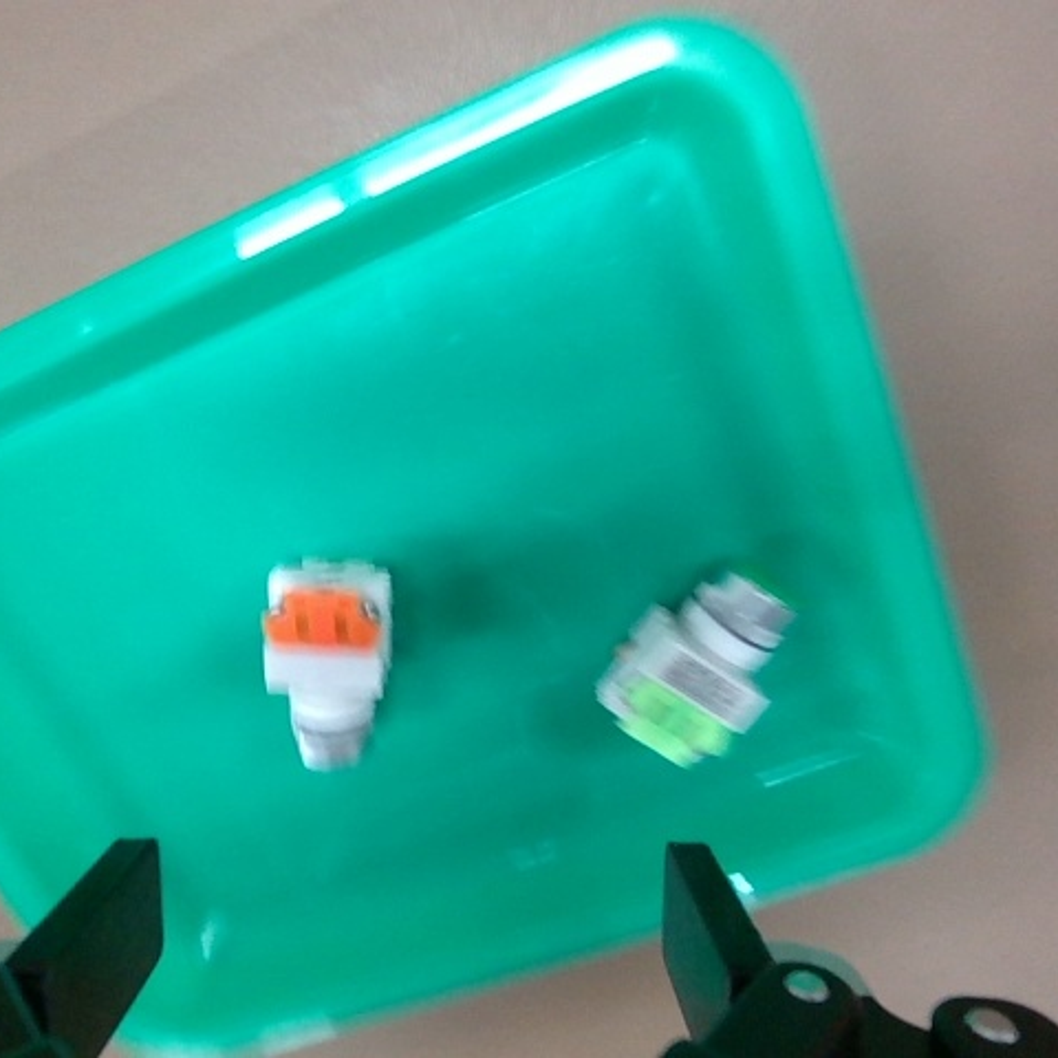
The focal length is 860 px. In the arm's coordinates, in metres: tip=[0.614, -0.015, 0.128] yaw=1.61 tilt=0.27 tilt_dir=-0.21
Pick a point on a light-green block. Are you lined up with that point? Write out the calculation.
Light-green block: pixel (693, 673)
Where the gripper would land: (464, 587)
Offset right in the image ≈ 0.072 m
Offset up in the image ≈ -0.016 m
Image right, in the arm's axes = (cos(yaw), sin(yaw)) = (cos(1.61), sin(1.61)) = (-0.039, 0.999)
Image up, in the arm's axes = (-sin(yaw), cos(yaw)) = (-0.999, -0.039)
Move = offset right · image right + offset up · image up = 0.072 · (-0.039, 0.999) + (-0.016) · (-0.999, -0.039) = (0.013, 0.073) m
New position = tip + move = (0.614, -0.015) + (0.013, 0.073) = (0.627, 0.058) m
Distance to move = √(0.013² + 0.073²) = 0.074 m
Lined up (within 0.02 m)? 0.074 ≥ 0.02, so no
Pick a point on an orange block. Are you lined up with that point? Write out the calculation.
Orange block: pixel (331, 653)
Where the gripper would land: (464, 587)
Offset right in the image ≈ -0.037 m
Offset up in the image ≈ -0.007 m
Image right, in the arm's axes = (cos(yaw), sin(yaw)) = (cos(1.61), sin(1.61)) = (-0.039, 0.999)
Image up, in the arm's axes = (-sin(yaw), cos(yaw)) = (-0.999, -0.039)
Move = offset right · image right + offset up · image up = -0.037 · (-0.039, 0.999) + (-0.007) · (-0.999, -0.039) = (0.008, -0.037) m
New position = tip + move = (0.614, -0.015) + (0.008, -0.037) = (0.622, -0.052) m
Distance to move = √(0.008² + (-0.037)²) = 0.038 m
Lined up (within 0.02 m)? 0.038 ≥ 0.02, so no
